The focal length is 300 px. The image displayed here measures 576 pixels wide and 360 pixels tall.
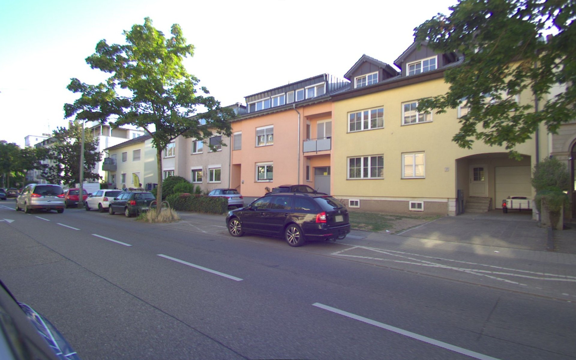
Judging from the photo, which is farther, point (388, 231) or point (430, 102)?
point (388, 231)

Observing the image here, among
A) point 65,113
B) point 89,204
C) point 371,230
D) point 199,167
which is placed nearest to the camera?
point 371,230

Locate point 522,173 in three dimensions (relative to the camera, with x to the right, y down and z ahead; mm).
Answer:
(14825, -317, 18575)

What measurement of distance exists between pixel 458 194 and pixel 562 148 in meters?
4.67

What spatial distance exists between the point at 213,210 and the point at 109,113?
7.22 meters

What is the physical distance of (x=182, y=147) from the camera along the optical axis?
109 feet

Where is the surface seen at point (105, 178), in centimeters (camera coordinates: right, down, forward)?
(-3142, -5, 5275)

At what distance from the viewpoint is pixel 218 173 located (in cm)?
3261

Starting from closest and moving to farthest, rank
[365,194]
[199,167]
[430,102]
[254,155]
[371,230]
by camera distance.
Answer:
[430,102], [371,230], [365,194], [254,155], [199,167]

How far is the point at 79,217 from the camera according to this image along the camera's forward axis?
1551cm

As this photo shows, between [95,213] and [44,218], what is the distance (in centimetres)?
439

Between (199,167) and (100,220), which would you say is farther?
(199,167)

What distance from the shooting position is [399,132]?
1783 centimetres

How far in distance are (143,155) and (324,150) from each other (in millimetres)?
29473

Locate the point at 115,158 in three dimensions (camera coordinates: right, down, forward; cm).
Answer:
(-2643, -308, 4718)

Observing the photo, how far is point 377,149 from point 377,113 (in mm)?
2353

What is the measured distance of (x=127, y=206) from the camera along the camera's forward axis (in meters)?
16.1

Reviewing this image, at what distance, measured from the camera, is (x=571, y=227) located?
11.4 m

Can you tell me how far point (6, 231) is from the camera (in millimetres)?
9850

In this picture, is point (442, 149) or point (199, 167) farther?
point (199, 167)

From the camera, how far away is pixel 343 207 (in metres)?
8.44

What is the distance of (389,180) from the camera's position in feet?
59.5

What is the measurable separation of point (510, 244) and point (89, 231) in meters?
13.3
